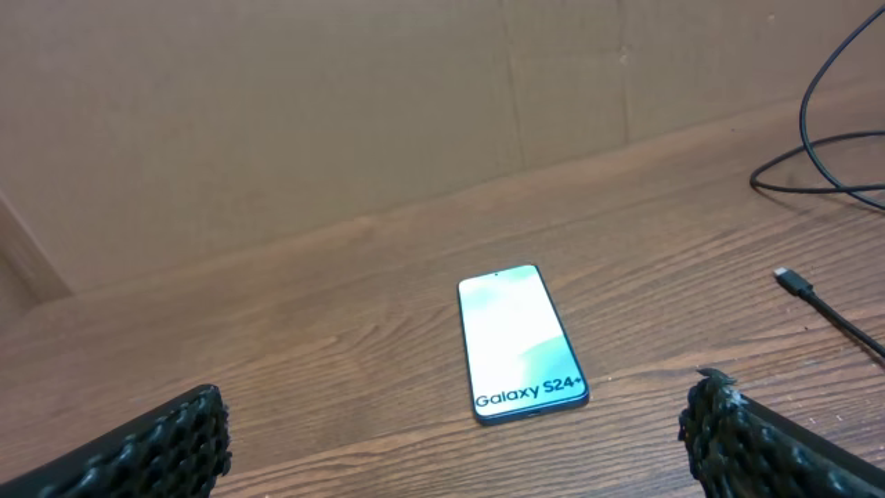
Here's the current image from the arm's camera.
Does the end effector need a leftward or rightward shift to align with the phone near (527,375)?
right
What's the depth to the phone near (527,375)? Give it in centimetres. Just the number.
30.6
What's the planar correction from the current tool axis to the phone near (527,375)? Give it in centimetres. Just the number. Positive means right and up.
[5.8, -13.9]
